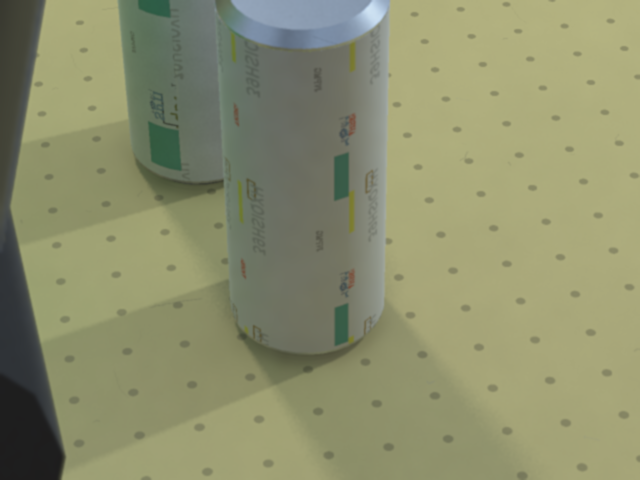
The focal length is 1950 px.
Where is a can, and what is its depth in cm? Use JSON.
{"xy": [304, 167], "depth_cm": 60.0}
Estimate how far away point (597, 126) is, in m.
0.75
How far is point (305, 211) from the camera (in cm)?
61.1
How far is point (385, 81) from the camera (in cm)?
60.1
